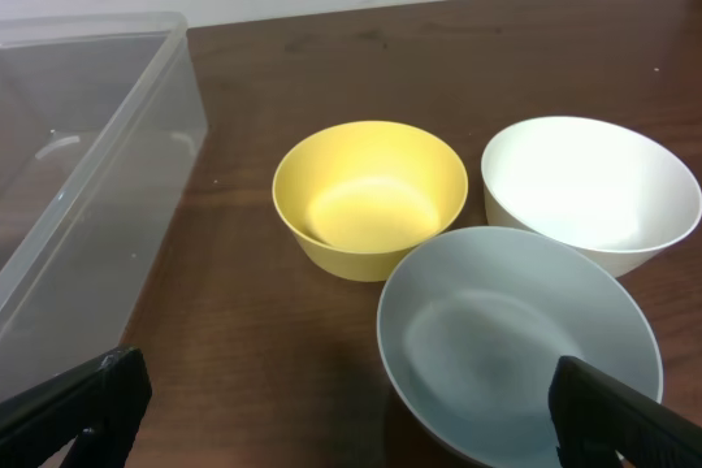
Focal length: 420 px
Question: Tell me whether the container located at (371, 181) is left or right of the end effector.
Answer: It's right for the container located at (371, 181).

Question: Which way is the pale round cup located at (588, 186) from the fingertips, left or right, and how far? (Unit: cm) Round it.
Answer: 17 centimetres to the right.

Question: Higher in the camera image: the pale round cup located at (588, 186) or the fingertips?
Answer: The pale round cup located at (588, 186) is higher in the camera image.

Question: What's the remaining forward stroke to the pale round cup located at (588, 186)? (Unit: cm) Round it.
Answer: Around 21 centimetres forward.

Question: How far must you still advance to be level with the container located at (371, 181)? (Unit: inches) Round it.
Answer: Approximately 9 inches.

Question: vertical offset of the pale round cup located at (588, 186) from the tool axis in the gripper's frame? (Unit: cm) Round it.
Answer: You'd move 2 centimetres down.

